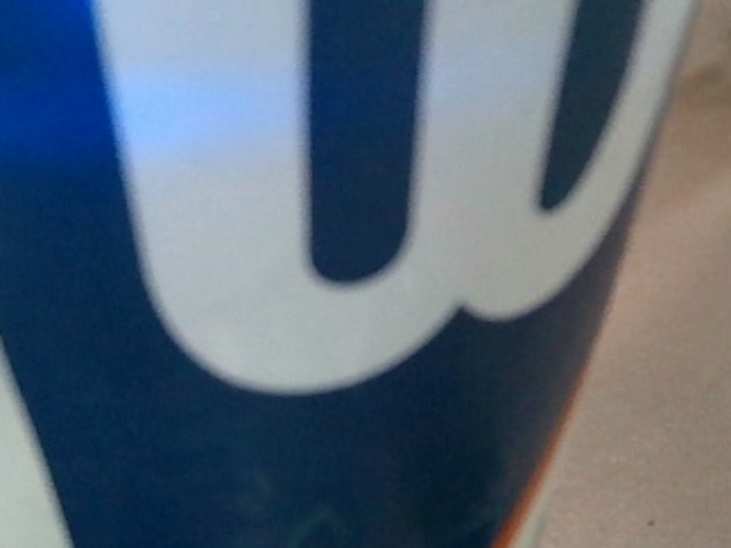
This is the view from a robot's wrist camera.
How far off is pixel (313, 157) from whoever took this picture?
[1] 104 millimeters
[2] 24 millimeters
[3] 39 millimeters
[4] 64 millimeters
[4]
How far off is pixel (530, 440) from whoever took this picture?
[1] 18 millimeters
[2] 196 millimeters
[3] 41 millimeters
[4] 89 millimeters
[4]
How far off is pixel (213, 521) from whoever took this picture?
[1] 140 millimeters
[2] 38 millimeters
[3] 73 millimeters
[3]
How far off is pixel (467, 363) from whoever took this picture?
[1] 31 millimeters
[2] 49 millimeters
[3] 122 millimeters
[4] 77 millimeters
[4]
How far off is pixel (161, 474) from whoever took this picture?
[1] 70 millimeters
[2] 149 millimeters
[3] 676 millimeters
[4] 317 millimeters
[1]
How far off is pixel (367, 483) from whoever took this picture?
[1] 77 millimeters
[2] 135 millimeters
[1]
